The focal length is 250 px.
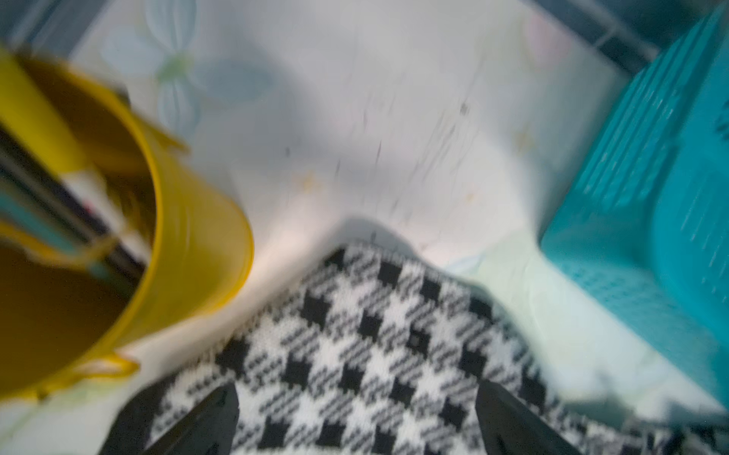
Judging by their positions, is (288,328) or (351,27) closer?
(288,328)

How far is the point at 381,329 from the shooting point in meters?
0.20

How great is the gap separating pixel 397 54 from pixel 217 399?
263 millimetres

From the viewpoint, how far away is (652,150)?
16.0 cm

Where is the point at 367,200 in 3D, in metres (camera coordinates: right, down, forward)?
(0.009, -0.033, 0.211)

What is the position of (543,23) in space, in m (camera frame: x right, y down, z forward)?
(0.184, -0.203, 0.252)

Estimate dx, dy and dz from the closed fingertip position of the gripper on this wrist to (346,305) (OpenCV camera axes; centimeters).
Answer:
(-0.9, -0.5, 10.5)

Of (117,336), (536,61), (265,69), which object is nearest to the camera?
(117,336)

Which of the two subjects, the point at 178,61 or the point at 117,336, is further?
the point at 178,61

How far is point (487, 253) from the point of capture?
0.22 metres

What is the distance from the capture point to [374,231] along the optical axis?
0.21 metres

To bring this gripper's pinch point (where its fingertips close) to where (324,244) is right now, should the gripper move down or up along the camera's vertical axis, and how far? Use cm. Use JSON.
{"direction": "up", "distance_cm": 4.9}

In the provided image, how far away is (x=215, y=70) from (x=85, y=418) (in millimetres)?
250

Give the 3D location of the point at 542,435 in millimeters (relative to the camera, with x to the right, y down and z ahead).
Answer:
(50, 48, 68)

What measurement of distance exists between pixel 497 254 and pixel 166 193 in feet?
0.77

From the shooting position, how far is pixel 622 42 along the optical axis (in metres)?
0.24

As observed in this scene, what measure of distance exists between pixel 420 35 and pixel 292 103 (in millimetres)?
133

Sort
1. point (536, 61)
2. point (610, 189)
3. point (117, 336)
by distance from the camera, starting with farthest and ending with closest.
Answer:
point (536, 61)
point (610, 189)
point (117, 336)

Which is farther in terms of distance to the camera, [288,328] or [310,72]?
[310,72]

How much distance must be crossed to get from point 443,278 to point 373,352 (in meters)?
0.08

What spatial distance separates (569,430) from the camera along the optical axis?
0.709 ft

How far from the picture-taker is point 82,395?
0.17m

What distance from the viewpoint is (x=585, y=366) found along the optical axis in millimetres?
229

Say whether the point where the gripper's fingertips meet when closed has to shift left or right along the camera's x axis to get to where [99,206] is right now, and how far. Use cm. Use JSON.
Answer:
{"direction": "left", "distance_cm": 9.9}

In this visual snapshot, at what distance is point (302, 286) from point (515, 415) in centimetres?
15.1

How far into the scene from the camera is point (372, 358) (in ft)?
0.66

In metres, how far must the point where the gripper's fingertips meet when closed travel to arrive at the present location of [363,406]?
0.12
